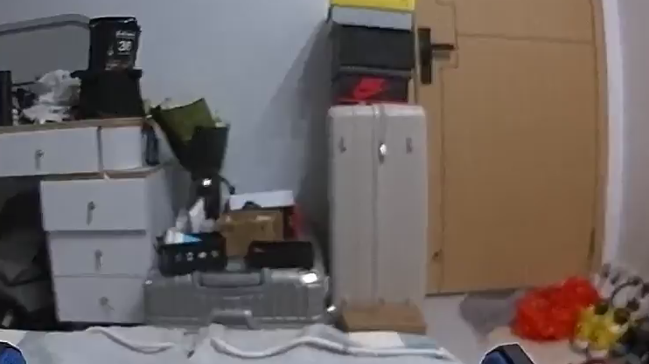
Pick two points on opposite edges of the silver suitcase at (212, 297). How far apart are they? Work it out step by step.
Real span ≈ 44.8 cm
Edge pixels: (144, 301), (328, 292)
Apparent span = √((328 − 144)² + (301 − 292)²) = 184 px
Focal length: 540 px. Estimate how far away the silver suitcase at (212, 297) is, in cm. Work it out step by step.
Distance = focal length × real span ÷ apparent span = 540 × 44.8 ÷ 184 = 131.5 cm
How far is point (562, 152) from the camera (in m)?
1.844
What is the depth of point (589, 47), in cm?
178.7
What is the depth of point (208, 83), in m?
1.833
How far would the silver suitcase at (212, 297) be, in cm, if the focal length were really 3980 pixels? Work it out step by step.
Distance = focal length × real span ÷ apparent span = 3980 × 44.8 ÷ 184 = 969.0 cm
